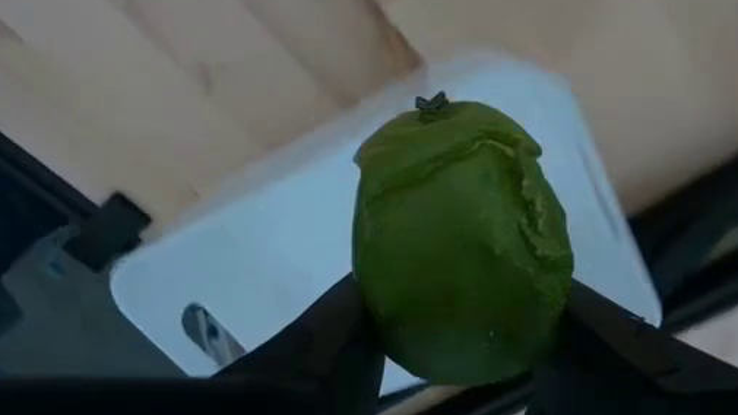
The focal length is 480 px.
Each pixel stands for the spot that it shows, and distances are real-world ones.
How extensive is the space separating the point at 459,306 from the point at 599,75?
6.75 inches

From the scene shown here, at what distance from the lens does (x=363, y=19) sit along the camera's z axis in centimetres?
20.7

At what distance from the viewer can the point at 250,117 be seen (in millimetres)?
239

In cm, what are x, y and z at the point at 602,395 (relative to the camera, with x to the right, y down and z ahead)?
(3.3, 2.7, 6.5)

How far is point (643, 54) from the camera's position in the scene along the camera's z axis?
0.197 meters

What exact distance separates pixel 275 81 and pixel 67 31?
0.098 metres

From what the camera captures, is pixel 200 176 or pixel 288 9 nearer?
pixel 288 9

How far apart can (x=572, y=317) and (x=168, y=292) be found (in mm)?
178

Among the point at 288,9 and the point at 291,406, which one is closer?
the point at 291,406

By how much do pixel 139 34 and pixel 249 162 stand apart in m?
0.076

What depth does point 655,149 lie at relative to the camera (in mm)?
218

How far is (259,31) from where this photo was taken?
21.7 cm

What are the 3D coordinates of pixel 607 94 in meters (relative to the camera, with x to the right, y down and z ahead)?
(0.110, -0.052, 0.208)

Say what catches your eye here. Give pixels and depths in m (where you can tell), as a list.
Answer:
- white basket (291, 253)
- dark green oval fruit (458, 241): 0.077 m

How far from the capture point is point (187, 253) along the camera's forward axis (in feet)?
0.639

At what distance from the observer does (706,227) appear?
0.214 m

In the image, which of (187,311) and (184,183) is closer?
(187,311)

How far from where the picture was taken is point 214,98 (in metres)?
0.237
